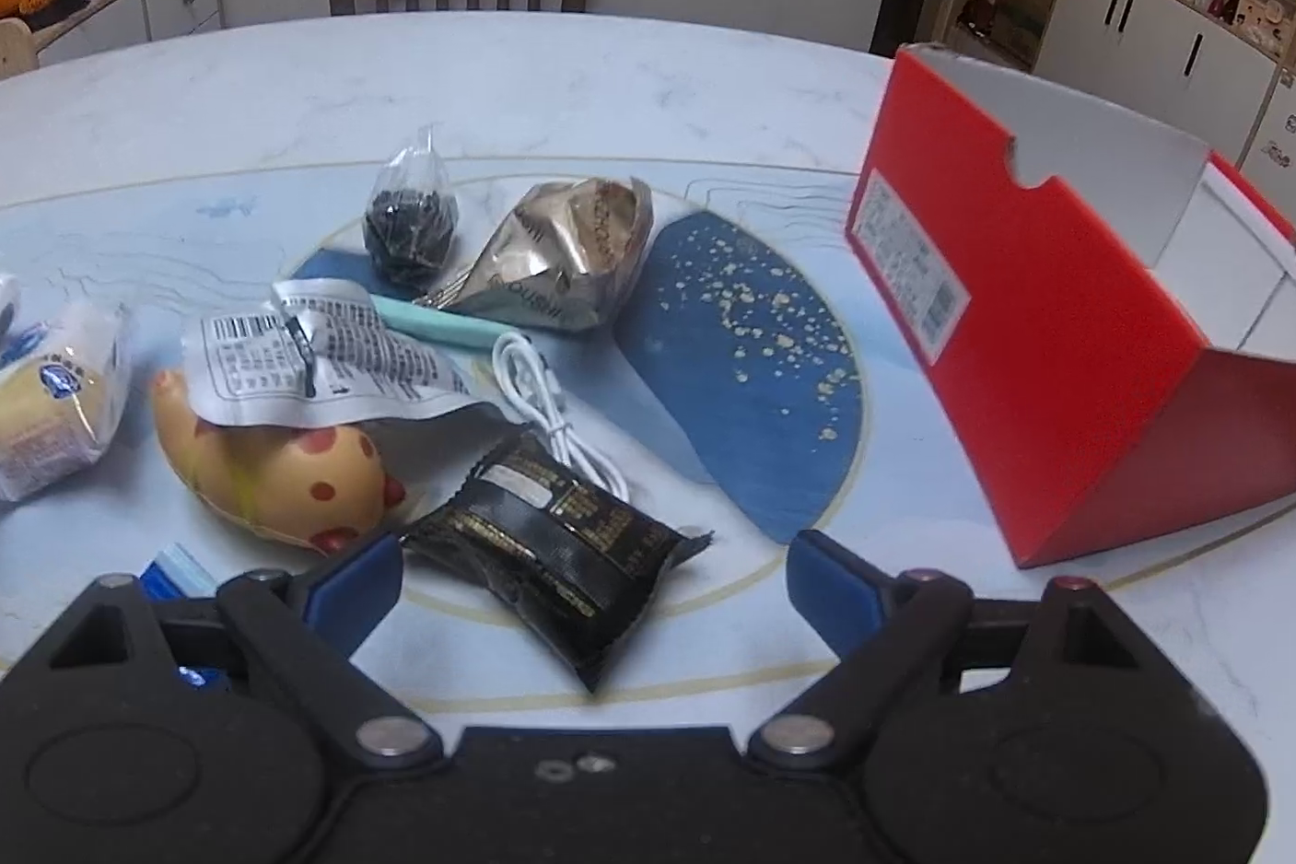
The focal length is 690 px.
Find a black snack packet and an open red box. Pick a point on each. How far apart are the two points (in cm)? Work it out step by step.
Black snack packet: at (554, 546), depth: about 17.0 cm
Open red box: at (1103, 321), depth: about 16.7 cm
Gap across the image: about 17.5 cm
Depth gap = 17.0 - 16.7 = 0.3 cm
Distance = sqrt(gap across the image^2 + depth gap^2) = sqrt(17.5^2 + 0.3^2) = 17.5 cm
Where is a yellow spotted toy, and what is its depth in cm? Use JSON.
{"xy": [283, 477], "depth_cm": 15.9}
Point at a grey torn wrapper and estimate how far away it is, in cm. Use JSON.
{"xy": [320, 362], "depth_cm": 17.7}
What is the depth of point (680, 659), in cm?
17.9
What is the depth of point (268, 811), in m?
0.042
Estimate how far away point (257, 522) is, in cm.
16.4
